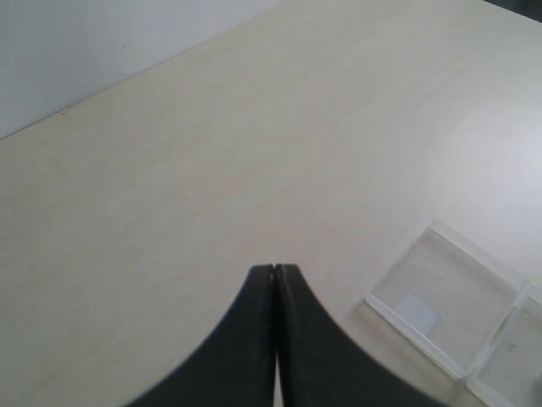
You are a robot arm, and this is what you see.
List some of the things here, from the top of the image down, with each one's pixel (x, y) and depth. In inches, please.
clear plastic tray: [456, 302], 14.1 in
clear plastic tray: [511, 376], 12.6 in

